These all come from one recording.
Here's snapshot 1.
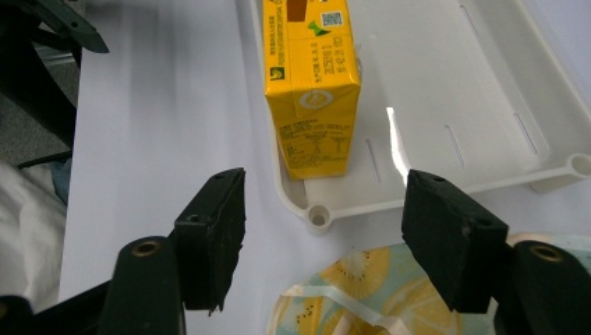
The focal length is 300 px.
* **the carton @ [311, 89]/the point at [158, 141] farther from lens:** The point at [158, 141]
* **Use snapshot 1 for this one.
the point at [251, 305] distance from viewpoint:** 19.9 centimetres
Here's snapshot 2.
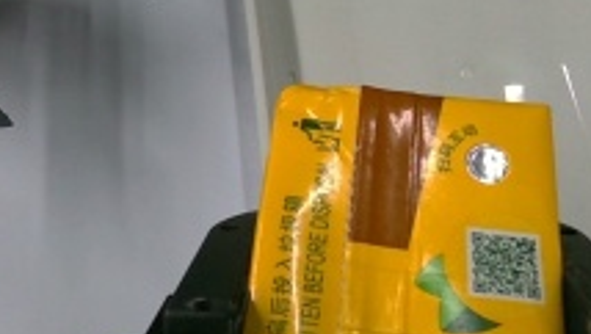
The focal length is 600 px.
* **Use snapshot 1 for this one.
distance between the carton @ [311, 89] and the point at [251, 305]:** 14.8 centimetres
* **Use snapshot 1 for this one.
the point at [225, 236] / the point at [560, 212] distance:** 24.0 centimetres
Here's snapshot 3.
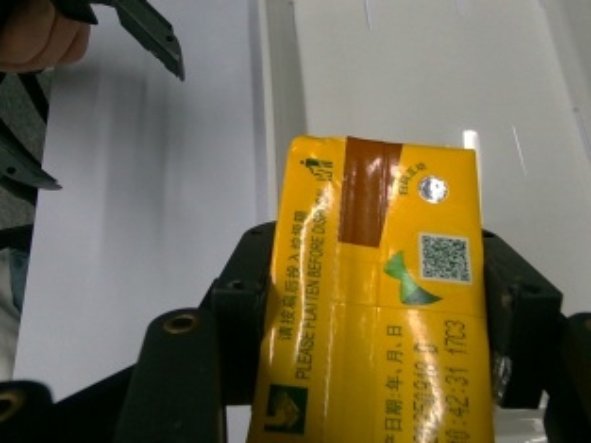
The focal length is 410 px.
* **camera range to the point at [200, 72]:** 30.4 centimetres
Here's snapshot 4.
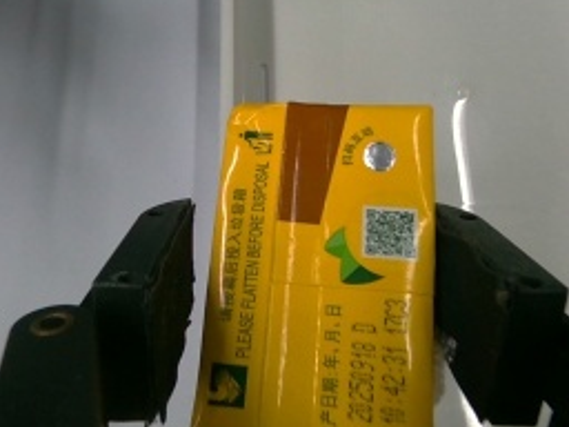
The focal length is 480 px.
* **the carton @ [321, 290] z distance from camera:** 8.6 centimetres
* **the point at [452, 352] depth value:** 8.3 centimetres
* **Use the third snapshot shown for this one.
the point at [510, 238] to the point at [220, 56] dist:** 23.6 centimetres
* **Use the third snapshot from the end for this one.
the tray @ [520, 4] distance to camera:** 31.7 centimetres
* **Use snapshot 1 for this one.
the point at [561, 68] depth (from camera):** 20.5 centimetres
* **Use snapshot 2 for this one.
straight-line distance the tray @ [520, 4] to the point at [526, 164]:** 26.6 centimetres
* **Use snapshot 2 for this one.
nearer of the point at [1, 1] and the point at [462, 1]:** The point at [462, 1]
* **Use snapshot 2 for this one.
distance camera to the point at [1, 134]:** 33.3 centimetres
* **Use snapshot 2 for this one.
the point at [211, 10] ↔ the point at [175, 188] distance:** 10.9 centimetres
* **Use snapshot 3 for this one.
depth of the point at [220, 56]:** 30.7 centimetres
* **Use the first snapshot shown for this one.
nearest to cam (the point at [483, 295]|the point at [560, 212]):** The point at [483, 295]
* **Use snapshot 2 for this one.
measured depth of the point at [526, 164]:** 8.1 centimetres
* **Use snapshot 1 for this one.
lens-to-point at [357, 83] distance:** 12.6 centimetres
